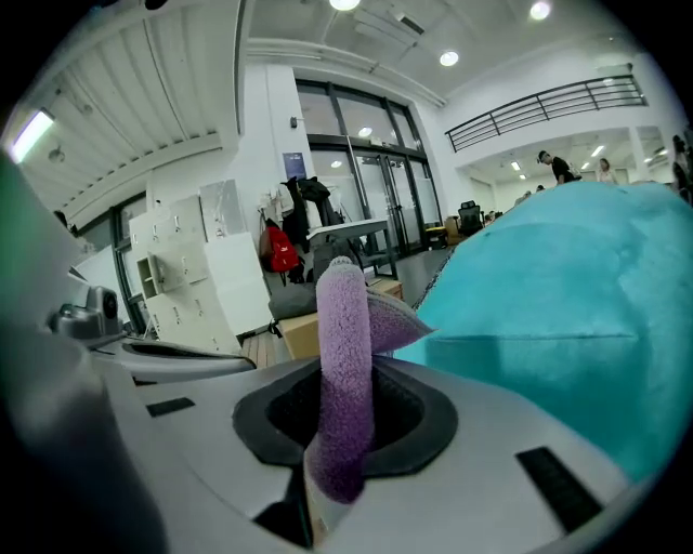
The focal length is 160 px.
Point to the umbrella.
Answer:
(563,325)

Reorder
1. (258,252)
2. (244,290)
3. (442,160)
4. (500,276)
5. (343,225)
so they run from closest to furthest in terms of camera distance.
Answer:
(500,276)
(343,225)
(244,290)
(258,252)
(442,160)

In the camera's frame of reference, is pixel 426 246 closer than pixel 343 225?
No

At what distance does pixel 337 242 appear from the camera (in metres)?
0.984

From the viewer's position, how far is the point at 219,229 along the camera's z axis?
143.5 cm

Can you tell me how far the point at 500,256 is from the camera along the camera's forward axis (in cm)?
19.6

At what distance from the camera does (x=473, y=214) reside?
293.7 centimetres

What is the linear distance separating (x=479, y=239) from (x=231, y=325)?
2018 mm

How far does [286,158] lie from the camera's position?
6.584 feet

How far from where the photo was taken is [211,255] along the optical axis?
134.5cm

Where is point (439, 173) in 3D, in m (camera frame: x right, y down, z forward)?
(2.413, -2.736, 3.703)

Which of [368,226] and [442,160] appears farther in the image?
[442,160]

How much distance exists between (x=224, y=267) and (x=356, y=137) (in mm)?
3347

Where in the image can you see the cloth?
(345, 368)

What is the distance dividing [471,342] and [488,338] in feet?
0.078

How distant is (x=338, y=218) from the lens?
2.053m

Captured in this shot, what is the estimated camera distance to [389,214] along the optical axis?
130.82 inches

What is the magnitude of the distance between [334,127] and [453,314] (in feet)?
12.895

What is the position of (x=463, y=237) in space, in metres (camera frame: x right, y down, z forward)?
(2.580, -0.836, 3.225)
